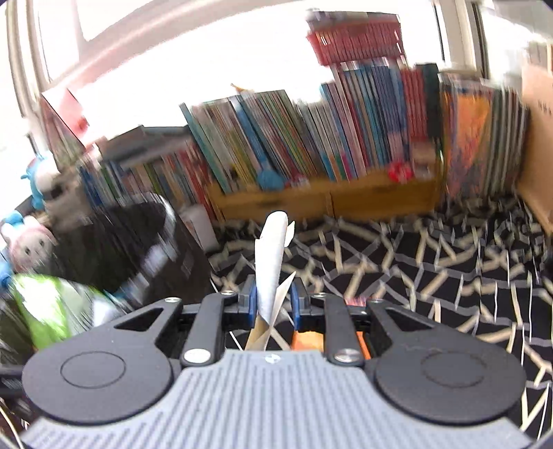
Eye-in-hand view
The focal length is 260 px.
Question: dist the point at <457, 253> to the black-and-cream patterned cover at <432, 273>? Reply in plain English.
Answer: About 7.4 cm, straight-line.

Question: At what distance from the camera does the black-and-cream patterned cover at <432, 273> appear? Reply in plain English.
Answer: It's 36.5 cm away.

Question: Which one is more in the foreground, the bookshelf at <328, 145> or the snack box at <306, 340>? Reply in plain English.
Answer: The snack box is the nearer one.

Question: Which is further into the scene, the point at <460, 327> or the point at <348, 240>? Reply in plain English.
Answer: The point at <348, 240> lies farther out.

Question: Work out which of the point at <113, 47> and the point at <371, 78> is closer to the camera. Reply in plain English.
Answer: The nearer one is the point at <371, 78>.

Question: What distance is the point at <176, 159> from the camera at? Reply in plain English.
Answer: Approximately 54.4 cm.

